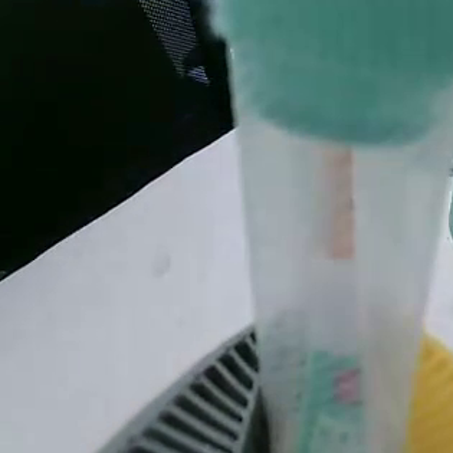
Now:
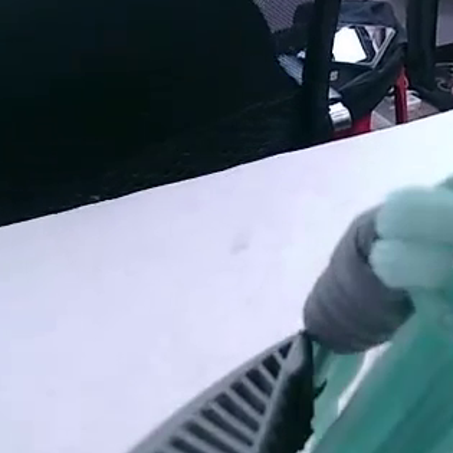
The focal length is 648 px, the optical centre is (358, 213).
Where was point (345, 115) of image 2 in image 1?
hidden
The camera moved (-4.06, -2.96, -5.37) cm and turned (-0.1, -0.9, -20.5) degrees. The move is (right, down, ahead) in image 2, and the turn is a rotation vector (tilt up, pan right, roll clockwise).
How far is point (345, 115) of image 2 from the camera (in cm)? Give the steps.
In image 1: hidden, so can't triangulate
Estimated depth ~ 94.1 cm
